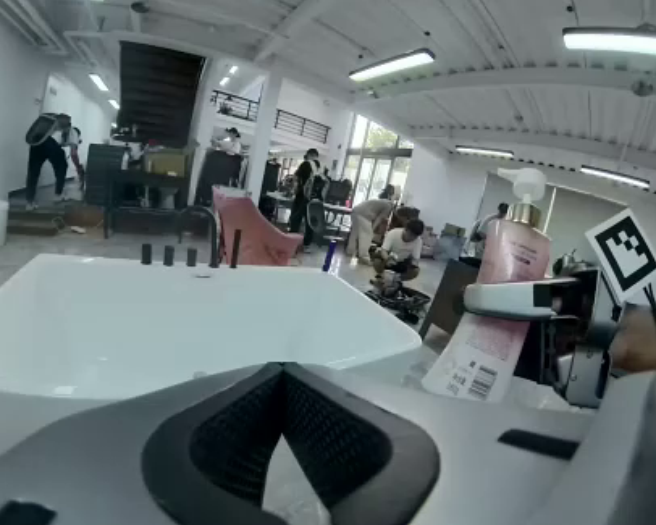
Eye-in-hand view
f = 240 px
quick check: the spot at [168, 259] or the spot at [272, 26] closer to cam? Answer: Pretty sure it's the spot at [168, 259].
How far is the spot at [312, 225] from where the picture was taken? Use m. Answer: 3.67 meters or so.
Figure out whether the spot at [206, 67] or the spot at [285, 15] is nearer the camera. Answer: The spot at [285, 15], I think.
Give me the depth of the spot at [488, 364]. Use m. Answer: It's roughly 0.21 meters from the lens.
